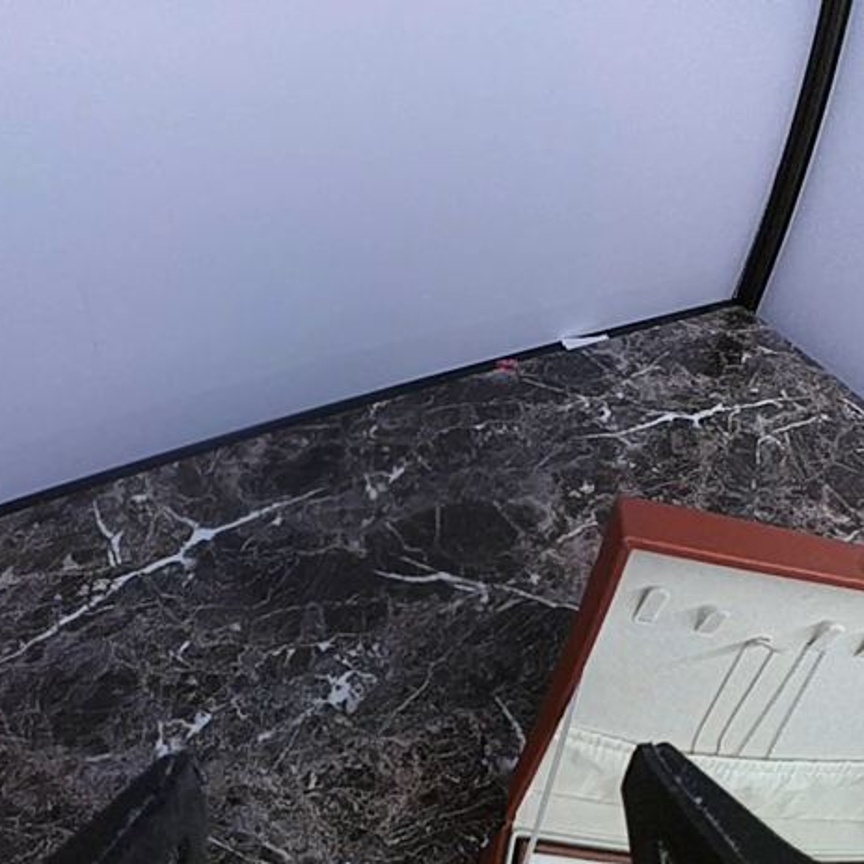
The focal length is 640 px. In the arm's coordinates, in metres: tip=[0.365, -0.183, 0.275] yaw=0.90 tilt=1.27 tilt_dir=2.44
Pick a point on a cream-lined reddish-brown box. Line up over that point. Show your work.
Cream-lined reddish-brown box: at (831, 678)
Where the gripper would land: below the image
Offset right in the image ≈ 0.185 m
Offset up in the image ≈ 0.064 m
Image right, in the arm's axes = (cos(yaw), sin(yaw)) = (cos(0.90), sin(0.90)) = (0.622, 0.783)
Image up, in the arm's axes = (-sin(yaw), cos(yaw)) = (-0.783, 0.622)
Move = offset right × image right + offset up × image up = 0.185 × (0.622, 0.783) + 0.064 × (-0.783, 0.622) = (0.065, 0.185) m
Target = tip + move = (0.365, -0.183) + (0.065, 0.185) = (0.430, 0.002) m
Length of the move = √(0.065² + 0.185²) = 0.196 m
Lined up to begin with (within 0.02 m)? 0.196 ≥ 0.02, so no
